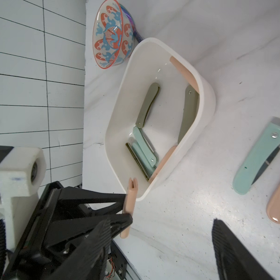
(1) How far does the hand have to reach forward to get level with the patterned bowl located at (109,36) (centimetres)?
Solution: About 37 centimetres.
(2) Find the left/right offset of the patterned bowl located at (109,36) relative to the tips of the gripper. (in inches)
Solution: Left: 5 inches.
